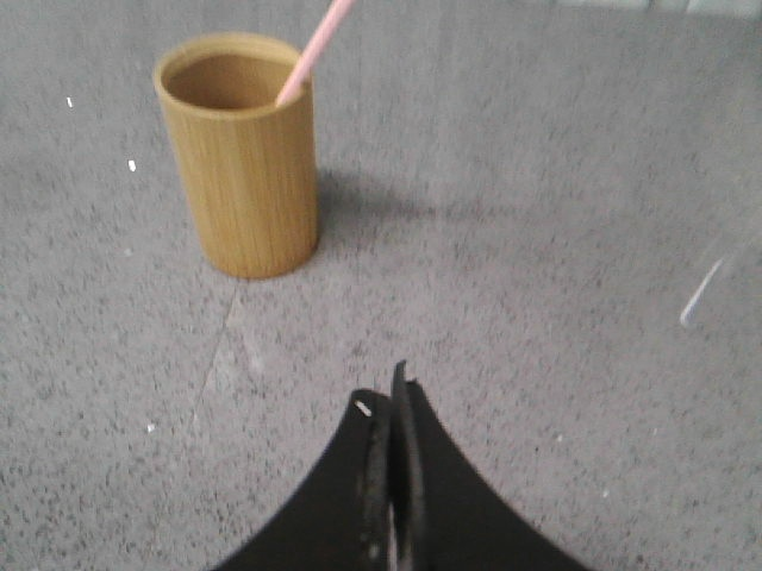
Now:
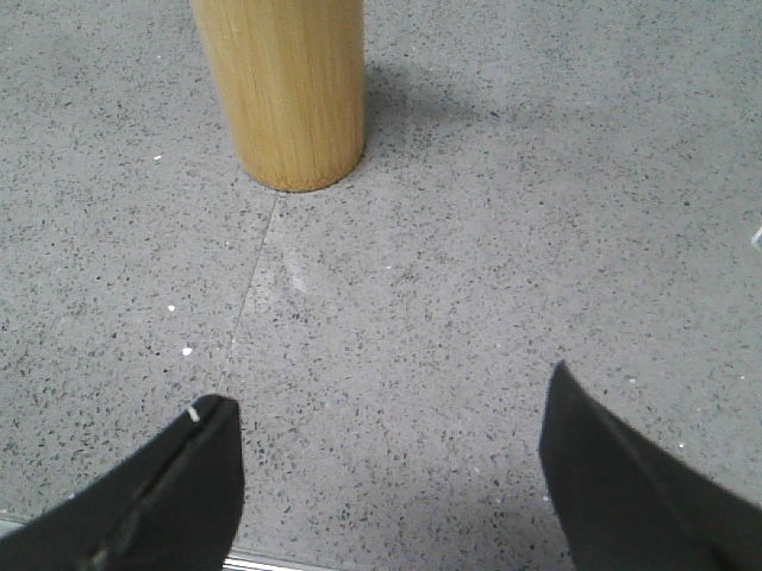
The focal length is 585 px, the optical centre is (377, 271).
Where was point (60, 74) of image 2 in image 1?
[38, 181]
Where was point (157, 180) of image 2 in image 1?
[127, 273]
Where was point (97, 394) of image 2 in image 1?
[62, 471]
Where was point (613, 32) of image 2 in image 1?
[530, 143]
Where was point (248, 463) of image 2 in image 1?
[208, 531]
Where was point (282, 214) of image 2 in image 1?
[243, 300]
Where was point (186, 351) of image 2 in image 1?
[150, 428]
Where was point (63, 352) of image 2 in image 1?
[31, 433]
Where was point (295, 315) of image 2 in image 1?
[254, 391]
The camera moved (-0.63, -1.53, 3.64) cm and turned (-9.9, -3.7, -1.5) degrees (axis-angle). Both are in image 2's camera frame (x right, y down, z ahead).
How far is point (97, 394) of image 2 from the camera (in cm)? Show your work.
In image 1: (62, 471)
Lens distortion: small
Without the rotation = (62, 471) rotated by (9.9, 3.7, 1.5) degrees = (117, 352)
Shift in y = 352 − 394 = -42 px
Pixels from centre = 352 − 271 = 81 px
Depth = (focal length × move down − pixels from centre × move ahead) / shift = (585 × (-1.53) − 81 × 3.64) / (-42) = (-895.05 − 294.84) / (-42) = -1189.89 / (-42) = 28.3 cm
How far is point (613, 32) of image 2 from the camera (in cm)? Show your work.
In image 1: (530, 143)
Lens distortion: small
Without the rotation = (530, 143) rotated by (9.9, 3.7, 1.5) degrees = (586, 33)
Shift in x = 586 − 613 = -27 px
Pixels from centre = 586 − 377 = 209 px
Depth = (focal length × move right − pixels from centre × move ahead) / shift = (585 × (-0.63) − 209 × 3.64) / (-27) = (-368.55 − 760.76) / (-27) = -1129.31 / (-27) = 41.8 cm
